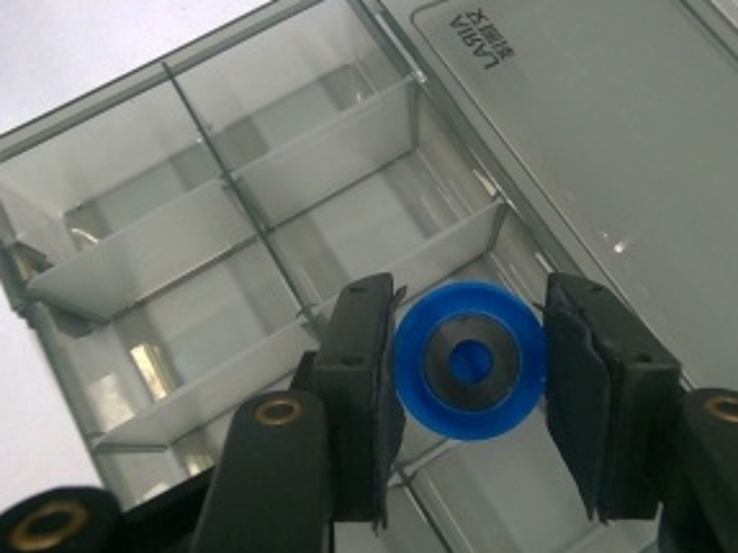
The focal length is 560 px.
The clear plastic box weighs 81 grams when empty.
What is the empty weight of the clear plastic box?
81 grams

How far is the spot at column 608, row 101 to the point at pixel column 672, row 178? Use a full sentence.
The spot at column 608, row 101 and the point at pixel column 672, row 178 are 1.5 inches apart.

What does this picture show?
A black gripper with a round blue object between its fingers, above a clear plastic box with compartments.

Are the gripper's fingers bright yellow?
No, they're black.

Estimate the camera's range to the spot at column 417, row 261. Use a full sentence.
The distance between the camera and the spot at column 417, row 261 comes out to 6.4 inches.

Give an estimate of the distance between the spot at column 299, row 320 and the spot at column 417, row 261. Reply in plain English.
Straight-line distance, the spot at column 299, row 320 to the spot at column 417, row 261: 1.5 inches.

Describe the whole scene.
Two black gripper fingers are on either side of a round blue object with a dark ring in its middle. Behind it is a clear plastic box divided into compartments, with a flat panel beside them that has some printed lettering. The surface around the box is pale.

